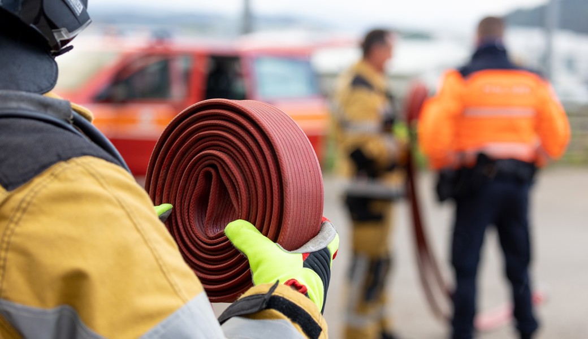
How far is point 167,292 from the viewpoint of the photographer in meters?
0.94

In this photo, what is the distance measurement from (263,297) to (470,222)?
3.19 meters

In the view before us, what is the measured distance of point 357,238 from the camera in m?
4.51

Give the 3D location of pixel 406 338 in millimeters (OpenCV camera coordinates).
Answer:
(779, 1172, 4656)

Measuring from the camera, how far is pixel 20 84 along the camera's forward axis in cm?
103

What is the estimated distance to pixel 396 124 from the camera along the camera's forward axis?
465cm

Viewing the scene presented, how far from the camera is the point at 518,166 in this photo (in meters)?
4.07

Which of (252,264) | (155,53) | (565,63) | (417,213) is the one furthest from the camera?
(565,63)

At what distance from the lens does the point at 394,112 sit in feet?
15.2

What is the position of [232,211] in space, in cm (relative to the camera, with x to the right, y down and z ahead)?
(-14, 9, 150)

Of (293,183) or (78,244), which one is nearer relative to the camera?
(78,244)

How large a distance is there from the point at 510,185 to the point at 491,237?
4.05 meters

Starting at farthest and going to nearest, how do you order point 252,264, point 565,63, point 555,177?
point 565,63 → point 555,177 → point 252,264

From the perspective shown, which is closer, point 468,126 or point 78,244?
point 78,244

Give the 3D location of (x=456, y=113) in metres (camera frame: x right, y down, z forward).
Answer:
(0.99, -0.34, 4.10)

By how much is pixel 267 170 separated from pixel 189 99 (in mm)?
7017

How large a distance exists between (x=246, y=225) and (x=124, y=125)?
703cm

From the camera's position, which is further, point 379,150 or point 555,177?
point 555,177

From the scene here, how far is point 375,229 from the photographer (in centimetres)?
450

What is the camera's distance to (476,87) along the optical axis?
4062mm

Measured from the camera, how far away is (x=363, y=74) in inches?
179

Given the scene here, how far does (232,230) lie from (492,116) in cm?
307

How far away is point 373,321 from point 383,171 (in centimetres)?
100
